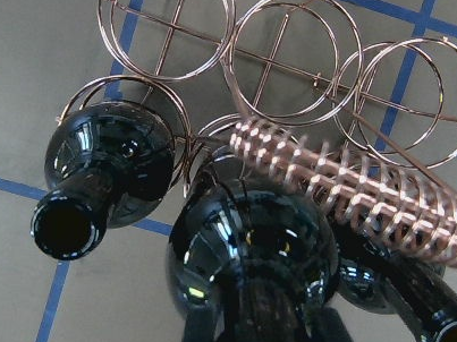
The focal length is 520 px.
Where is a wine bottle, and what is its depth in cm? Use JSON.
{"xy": [110, 154], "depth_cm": 26.6}
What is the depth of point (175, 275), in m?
0.21
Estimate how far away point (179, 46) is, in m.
0.44
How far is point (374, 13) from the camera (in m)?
0.44
